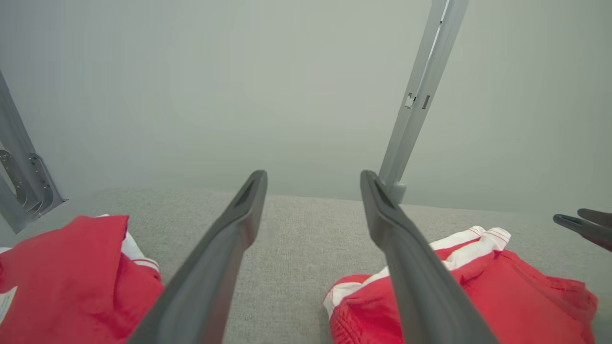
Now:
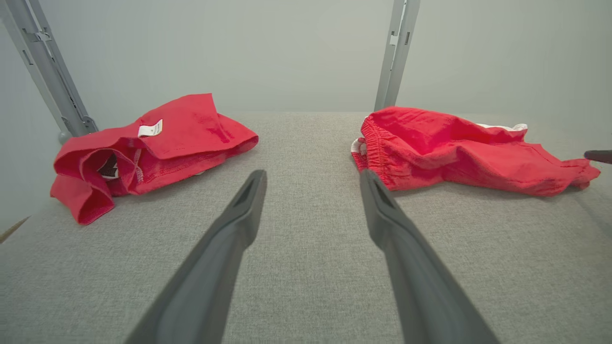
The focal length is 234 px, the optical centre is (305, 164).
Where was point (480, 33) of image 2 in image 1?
[512, 106]
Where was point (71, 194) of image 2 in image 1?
out of view
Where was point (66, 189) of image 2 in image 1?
out of view
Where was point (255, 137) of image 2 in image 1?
hidden
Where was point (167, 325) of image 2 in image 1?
on the gripper
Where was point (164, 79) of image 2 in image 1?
[127, 121]
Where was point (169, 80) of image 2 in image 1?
[133, 122]
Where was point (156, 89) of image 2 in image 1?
[117, 130]
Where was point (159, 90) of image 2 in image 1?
[121, 132]
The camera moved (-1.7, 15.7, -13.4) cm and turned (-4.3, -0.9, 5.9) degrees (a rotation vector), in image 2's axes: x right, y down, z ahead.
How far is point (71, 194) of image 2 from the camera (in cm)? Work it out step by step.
In image 1: out of view, so can't triangulate
Depth ~ 23.5 cm
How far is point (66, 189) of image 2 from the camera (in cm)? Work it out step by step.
In image 1: out of view, so can't triangulate
Depth ~ 24.0 cm
